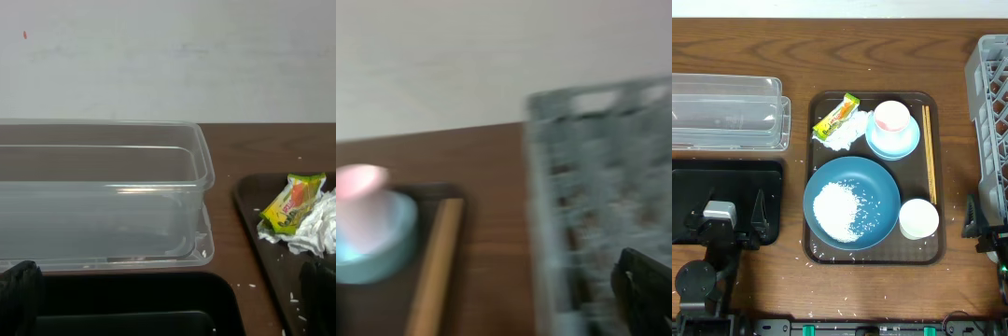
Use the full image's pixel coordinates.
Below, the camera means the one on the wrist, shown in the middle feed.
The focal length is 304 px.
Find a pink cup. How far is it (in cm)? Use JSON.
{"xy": [355, 201], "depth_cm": 29.7}
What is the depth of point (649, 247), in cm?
27.5
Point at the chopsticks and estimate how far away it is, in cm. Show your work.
Location: (435, 261)
Edges: (422, 264), (451, 270)
Span in the image = √((451 − 422)² + (270 − 264)²) = 30 px
Real span ≈ 3.2 cm
Depth = focal length × real span / span in the image = 304 × 3.2 / 30 = 32.4 cm
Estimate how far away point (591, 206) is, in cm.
33.4
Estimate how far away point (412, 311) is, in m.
0.279
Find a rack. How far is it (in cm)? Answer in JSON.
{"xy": [649, 186], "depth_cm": 35.4}
